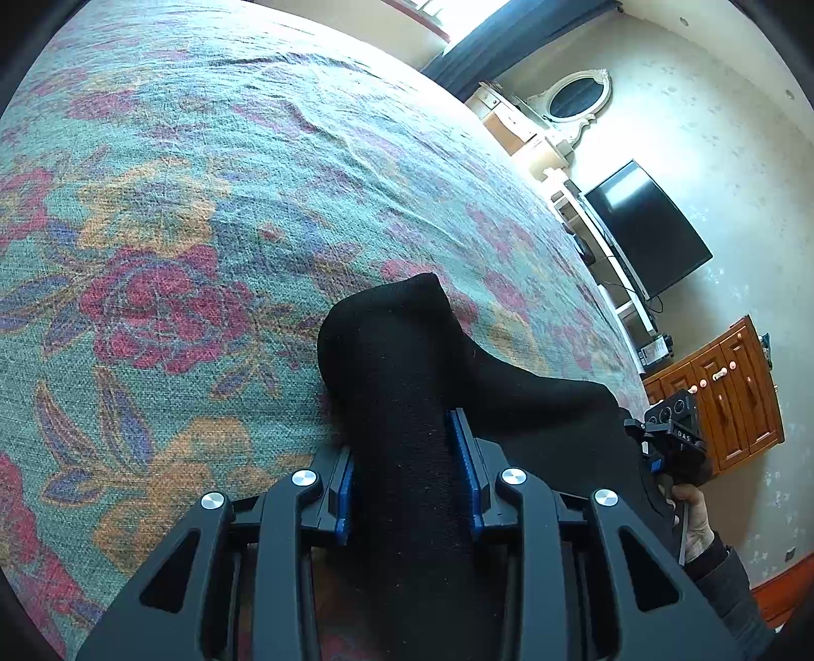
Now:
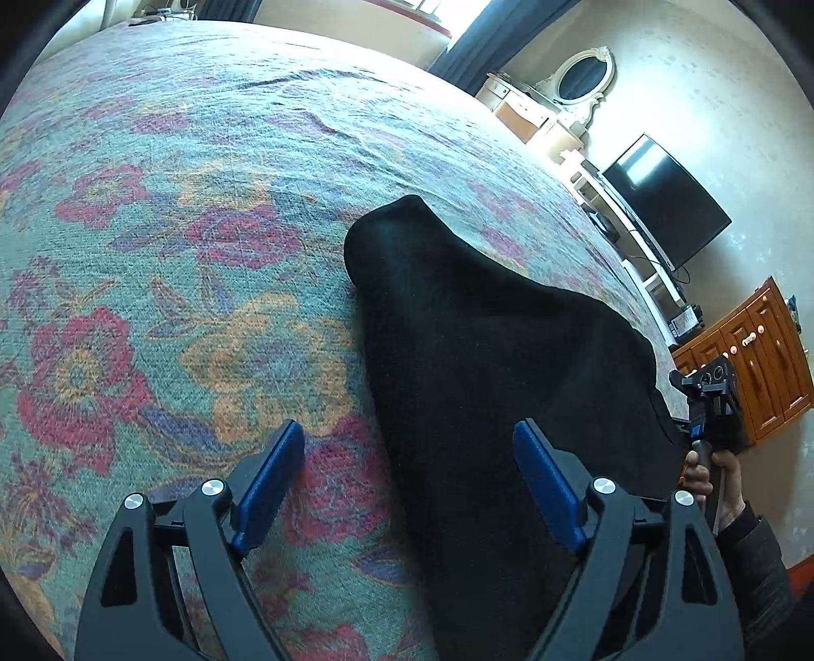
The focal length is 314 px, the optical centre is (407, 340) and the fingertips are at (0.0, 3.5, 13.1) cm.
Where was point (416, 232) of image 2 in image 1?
[425, 338]
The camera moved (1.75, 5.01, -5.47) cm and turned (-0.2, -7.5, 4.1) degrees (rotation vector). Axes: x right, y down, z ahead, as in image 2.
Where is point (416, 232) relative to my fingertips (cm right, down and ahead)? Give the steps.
Same point in image 1: (425, 338)
Lens distortion: small
With the camera's turn undone = (425, 338) rotated by (0.2, 7.5, -4.1) degrees = (467, 334)
Shift in y = 334 - 232 = 102 px
Pixels from centre = 334 - 340 = -6 px
Depth = (focal length · move down - pixels from centre · move ahead) / shift = (314 · 5.01 - (-6) · (-5.47)) / 102 = (1573.14 - 32.82) / 102 = 1540.32 / 102 = 15.1 cm
Right of the camera ≈ 0.4 cm
Down from the camera ≈ -5.4 cm
From the fingertips = (right, down, depth) - fingertips = (0.4, -5.4, 15.1) - (0.0, 3.5, 13.1) = (0.4, -8.9, 2.0) cm
Between the fingers? no
